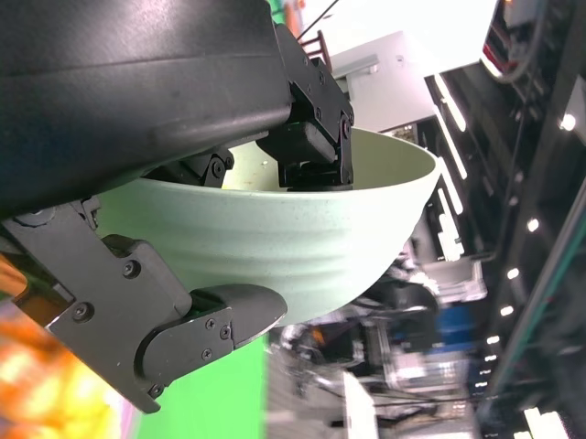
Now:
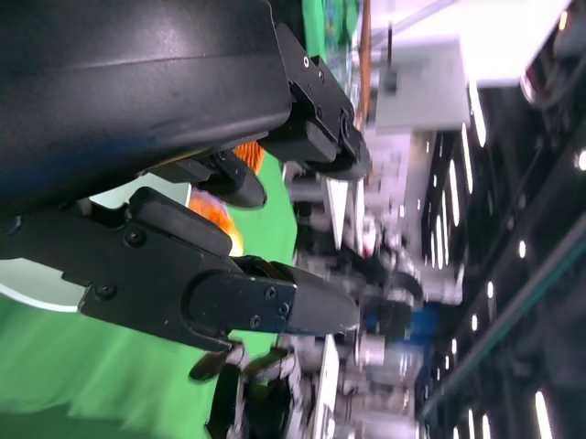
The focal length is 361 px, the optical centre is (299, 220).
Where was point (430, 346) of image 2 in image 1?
[470, 345]
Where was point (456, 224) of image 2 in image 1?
[459, 214]
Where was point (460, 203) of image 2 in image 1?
[458, 194]
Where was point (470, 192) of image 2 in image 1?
[464, 180]
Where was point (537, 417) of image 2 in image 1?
out of view
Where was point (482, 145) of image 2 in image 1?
[463, 131]
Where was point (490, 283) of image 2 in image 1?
[510, 265]
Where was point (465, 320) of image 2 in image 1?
[496, 310]
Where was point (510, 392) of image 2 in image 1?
[566, 376]
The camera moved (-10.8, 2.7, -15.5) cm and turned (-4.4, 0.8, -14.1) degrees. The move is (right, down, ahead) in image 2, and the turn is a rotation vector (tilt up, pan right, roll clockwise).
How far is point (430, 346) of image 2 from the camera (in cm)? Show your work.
Same point in image 1: (470, 345)
Lens distortion: small
Corrected for the turn = (470, 345) rotated by (4.4, -0.8, 14.1) degrees = (428, 350)
Shift in y = 350 − 346 = 4 px, too small to triangulate
Estimated depth ≈ 598.5 cm
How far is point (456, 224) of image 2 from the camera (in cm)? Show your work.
Same point in image 1: (459, 214)
Lens distortion: small
Corrected for the turn = (459, 214) rotated by (4.4, -0.8, 14.1) degrees = (453, 225)
Shift in x = 453 − 456 = -3 px, too small to triangulate
Estimated depth ≈ 598.0 cm
